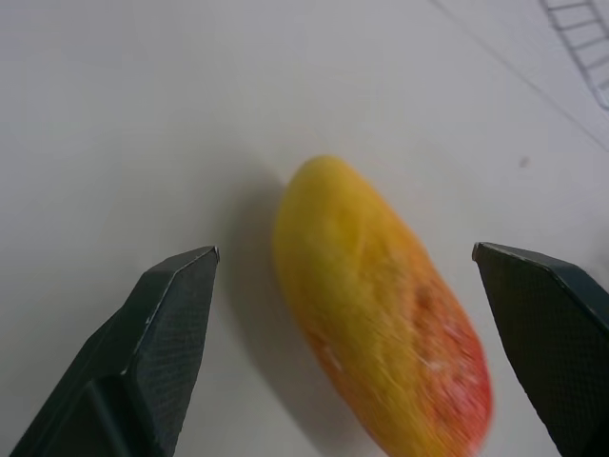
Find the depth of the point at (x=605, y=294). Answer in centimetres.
6.6cm

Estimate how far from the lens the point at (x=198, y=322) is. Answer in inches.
3.3in

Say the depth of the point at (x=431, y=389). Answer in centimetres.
10.5cm

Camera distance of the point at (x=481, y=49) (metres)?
0.306m

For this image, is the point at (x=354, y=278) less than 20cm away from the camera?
Yep

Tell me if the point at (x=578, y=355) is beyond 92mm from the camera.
Nope

